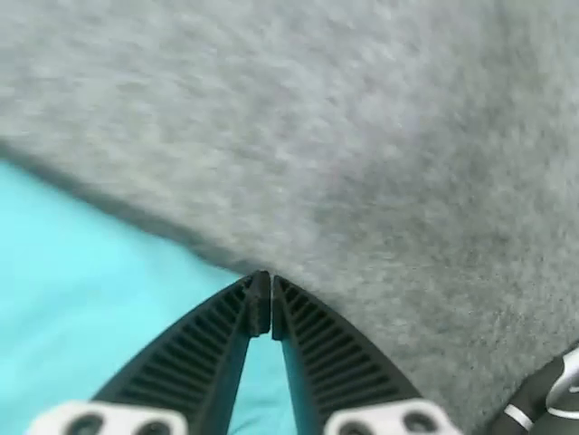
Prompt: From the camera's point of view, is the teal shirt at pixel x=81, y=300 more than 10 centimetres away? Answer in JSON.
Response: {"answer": true}

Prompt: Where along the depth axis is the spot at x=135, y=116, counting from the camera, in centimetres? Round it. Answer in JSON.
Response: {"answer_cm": 17}

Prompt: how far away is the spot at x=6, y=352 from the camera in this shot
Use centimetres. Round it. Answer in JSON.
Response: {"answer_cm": 17}

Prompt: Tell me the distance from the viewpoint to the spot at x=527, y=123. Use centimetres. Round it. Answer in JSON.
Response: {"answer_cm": 18}

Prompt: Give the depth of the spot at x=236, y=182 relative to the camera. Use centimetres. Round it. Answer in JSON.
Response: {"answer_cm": 17}

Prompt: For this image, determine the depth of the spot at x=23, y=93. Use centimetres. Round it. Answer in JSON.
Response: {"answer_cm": 16}

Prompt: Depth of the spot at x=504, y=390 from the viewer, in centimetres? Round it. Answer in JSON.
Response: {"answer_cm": 20}

